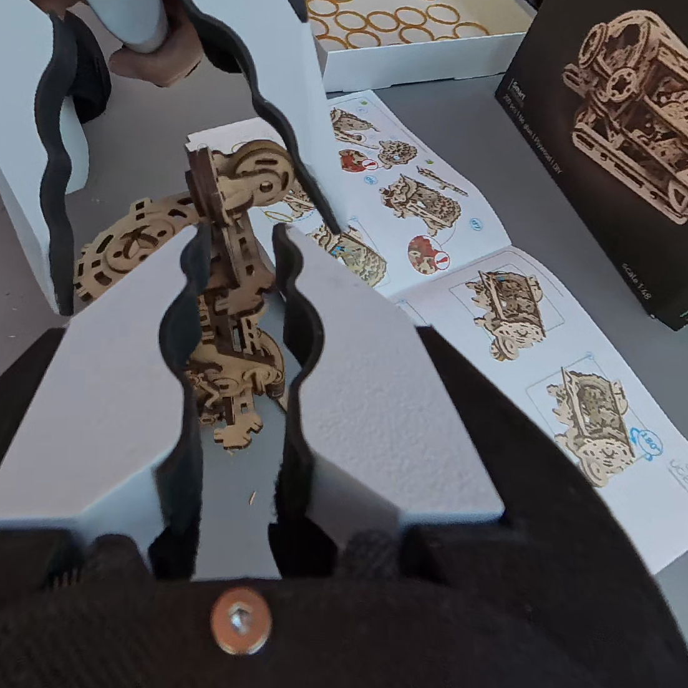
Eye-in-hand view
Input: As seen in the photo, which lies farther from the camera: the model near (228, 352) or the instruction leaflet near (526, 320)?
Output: the instruction leaflet
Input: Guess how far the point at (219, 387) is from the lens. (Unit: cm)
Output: roughly 17.9 cm
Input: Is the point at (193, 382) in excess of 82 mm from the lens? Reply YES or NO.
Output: YES
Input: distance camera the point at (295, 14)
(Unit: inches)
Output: roughly 5.4 in
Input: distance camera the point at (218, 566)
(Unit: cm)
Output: roughly 20.3 cm
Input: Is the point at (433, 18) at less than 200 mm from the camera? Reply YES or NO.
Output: NO
